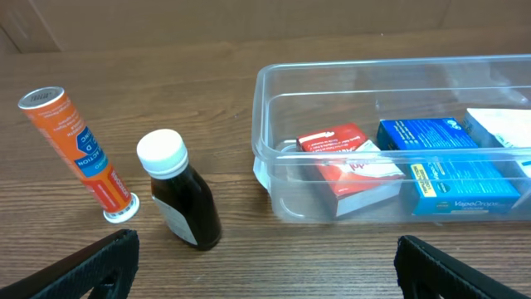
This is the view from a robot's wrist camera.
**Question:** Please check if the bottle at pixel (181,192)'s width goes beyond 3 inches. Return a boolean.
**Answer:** False

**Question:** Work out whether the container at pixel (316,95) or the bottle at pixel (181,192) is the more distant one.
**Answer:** container

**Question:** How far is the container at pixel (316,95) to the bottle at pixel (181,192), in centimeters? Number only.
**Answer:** 17.1

